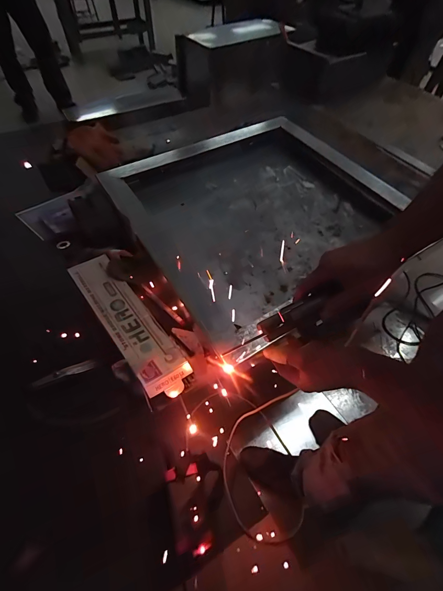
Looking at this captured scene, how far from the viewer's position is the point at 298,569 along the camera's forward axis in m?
0.833

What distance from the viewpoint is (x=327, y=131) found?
1.091 m

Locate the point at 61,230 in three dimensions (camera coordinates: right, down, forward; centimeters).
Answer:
(-37.3, -15.2, 70.9)

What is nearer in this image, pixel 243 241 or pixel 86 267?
pixel 86 267

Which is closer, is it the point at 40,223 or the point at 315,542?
the point at 40,223

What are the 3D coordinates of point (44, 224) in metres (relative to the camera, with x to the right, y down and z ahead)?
(-0.417, -0.167, 0.716)

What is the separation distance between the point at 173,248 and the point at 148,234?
0.063 metres

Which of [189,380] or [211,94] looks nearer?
[189,380]

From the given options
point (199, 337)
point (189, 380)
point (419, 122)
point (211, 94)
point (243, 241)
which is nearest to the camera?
point (189, 380)

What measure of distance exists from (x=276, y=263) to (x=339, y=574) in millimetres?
845

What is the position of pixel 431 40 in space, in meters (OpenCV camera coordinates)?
(1.210, -1.466, 1.749)

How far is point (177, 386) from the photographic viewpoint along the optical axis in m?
0.480

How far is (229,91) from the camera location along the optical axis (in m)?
1.392

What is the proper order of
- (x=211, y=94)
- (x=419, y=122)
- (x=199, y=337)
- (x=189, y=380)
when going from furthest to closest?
(x=211, y=94)
(x=419, y=122)
(x=199, y=337)
(x=189, y=380)

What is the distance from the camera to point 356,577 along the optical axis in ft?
2.595

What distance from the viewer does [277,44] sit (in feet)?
4.509

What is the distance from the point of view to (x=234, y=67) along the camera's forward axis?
1389 millimetres

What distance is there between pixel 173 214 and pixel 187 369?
1.365 ft

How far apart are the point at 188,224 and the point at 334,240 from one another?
1.148 feet

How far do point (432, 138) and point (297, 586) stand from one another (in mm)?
1445

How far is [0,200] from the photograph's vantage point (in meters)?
1.677

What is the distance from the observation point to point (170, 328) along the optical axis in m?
0.581

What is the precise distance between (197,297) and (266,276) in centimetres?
16.4
